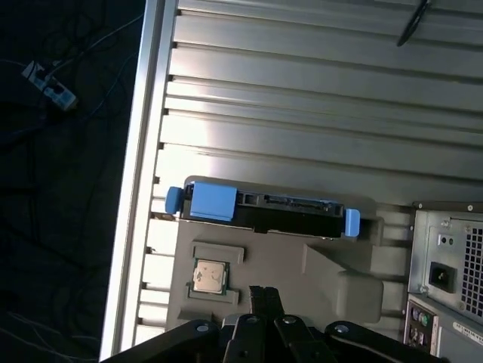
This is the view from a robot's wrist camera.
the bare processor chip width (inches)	1.4
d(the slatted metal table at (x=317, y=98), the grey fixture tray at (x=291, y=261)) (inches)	7.4
